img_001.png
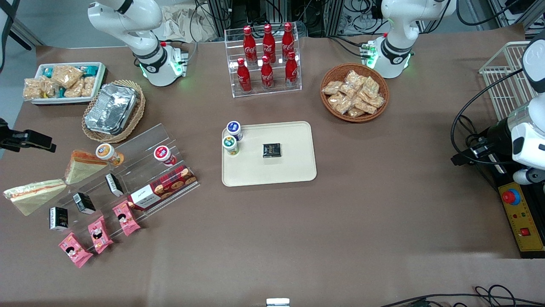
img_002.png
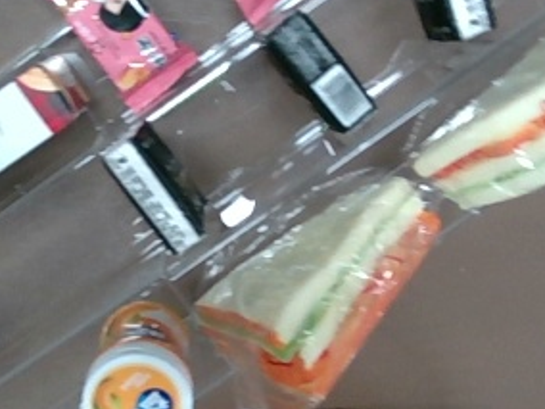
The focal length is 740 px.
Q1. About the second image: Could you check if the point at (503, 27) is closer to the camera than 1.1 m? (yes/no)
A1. yes

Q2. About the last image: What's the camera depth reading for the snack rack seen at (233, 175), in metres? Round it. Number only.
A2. 0.57

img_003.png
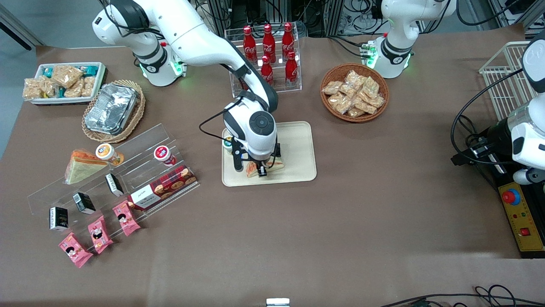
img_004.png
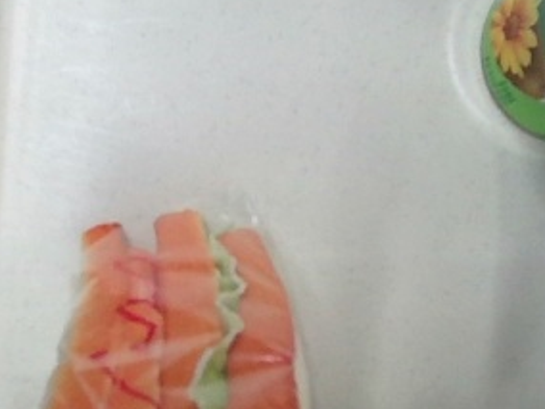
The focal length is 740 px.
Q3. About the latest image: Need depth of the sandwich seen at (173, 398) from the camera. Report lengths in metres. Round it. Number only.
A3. 0.13

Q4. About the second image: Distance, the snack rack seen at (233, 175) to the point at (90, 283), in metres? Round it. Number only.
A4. 0.14

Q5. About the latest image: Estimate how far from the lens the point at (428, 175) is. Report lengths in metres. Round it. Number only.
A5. 0.20

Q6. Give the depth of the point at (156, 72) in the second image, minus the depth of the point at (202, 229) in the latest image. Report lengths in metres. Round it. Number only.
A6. 0.33

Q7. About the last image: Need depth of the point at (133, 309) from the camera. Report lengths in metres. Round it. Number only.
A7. 0.14

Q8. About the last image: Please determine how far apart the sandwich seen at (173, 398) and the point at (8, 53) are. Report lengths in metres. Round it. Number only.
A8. 0.11

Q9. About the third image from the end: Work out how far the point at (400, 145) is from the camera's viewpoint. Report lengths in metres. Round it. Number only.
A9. 0.57

